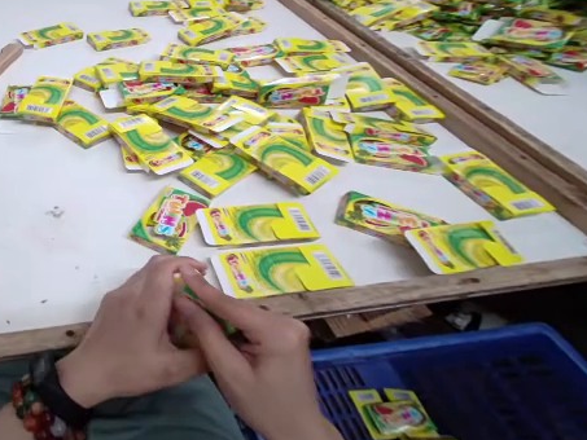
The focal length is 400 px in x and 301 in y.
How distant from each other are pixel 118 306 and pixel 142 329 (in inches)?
1.25

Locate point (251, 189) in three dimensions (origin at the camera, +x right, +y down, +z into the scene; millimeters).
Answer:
(-44, -45, 525)

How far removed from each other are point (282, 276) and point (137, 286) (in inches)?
6.71

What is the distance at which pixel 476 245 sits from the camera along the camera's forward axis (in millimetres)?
553

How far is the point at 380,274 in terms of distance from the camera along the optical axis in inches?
19.66

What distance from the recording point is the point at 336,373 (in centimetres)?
116.3

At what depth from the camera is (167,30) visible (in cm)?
69.4

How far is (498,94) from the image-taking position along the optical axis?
1.03 meters

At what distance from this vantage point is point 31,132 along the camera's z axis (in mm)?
457

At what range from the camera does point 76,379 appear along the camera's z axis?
28.7 centimetres

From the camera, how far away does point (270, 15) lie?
2.736 ft

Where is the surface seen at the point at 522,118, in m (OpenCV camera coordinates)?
(0.428, -0.289, 1.077)

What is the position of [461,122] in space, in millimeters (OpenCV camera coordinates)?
(225, -194, 731)

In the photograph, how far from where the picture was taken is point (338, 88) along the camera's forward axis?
0.64 meters
